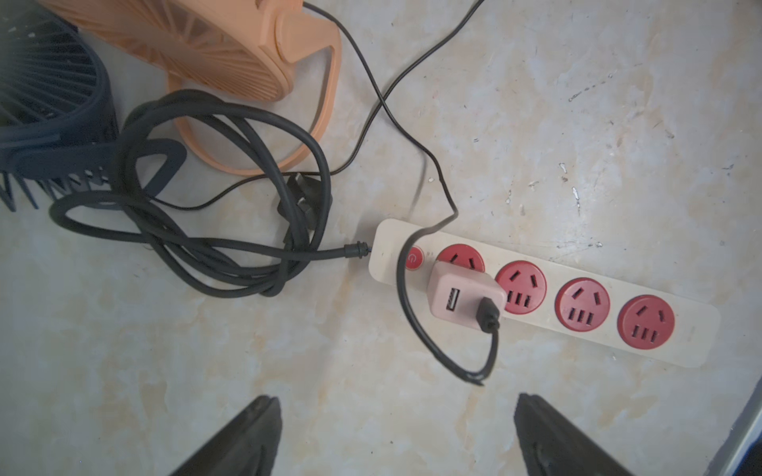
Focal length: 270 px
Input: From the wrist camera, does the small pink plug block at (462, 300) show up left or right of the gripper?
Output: In the photo, the small pink plug block at (462, 300) is found to the right of the gripper.
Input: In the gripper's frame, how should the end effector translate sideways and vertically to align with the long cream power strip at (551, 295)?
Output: The in-plane displacement from the gripper axis to the long cream power strip at (551, 295) amounts to 116mm to the right and 24mm down.
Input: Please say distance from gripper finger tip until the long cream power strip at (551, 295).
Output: The gap between the jaw tips and the long cream power strip at (551, 295) is about 153mm.
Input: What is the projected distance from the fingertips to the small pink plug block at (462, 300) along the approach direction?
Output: Projected onto the approach axis, the distance from the fingertips to the small pink plug block at (462, 300) comes to 62mm.
